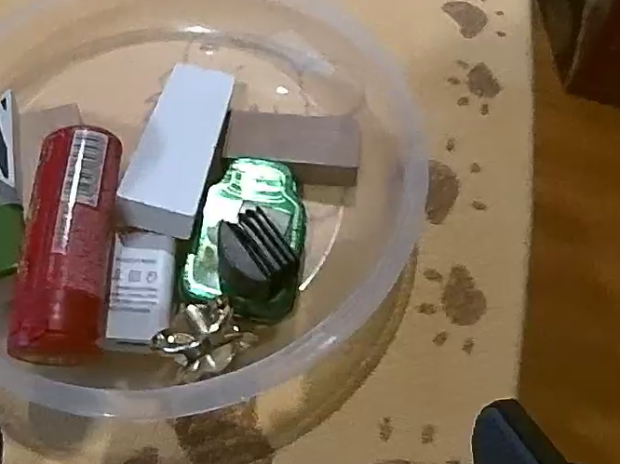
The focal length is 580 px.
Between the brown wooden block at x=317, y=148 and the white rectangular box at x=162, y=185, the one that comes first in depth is the white rectangular box.
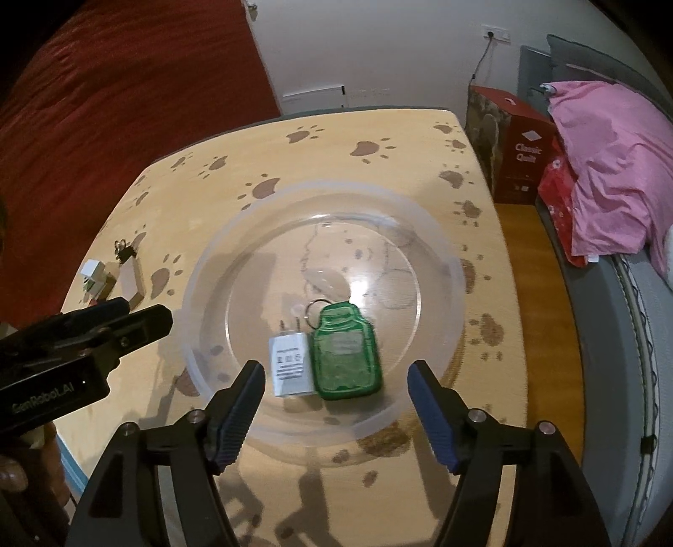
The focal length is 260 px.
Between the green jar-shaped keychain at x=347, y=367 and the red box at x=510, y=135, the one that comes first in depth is the green jar-shaped keychain.
